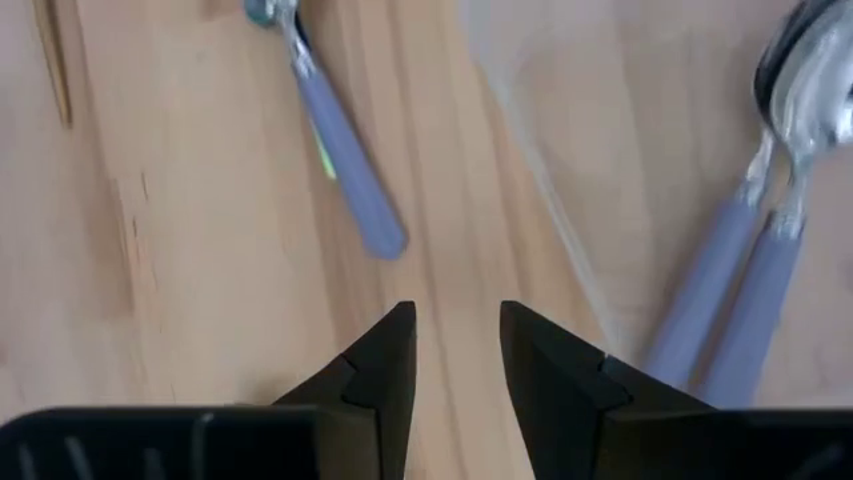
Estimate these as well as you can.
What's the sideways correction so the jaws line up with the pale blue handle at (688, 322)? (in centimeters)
Best guess: 9.1cm right.
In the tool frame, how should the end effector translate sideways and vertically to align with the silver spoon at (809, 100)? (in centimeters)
Move 12.2cm right and 5.0cm up.
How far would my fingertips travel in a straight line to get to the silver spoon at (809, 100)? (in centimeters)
14.5cm in a straight line.
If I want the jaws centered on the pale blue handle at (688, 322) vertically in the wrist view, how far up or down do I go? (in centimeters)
A correction of 3.1cm down.
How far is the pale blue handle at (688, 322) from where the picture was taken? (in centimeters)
Approximately 16.4cm.
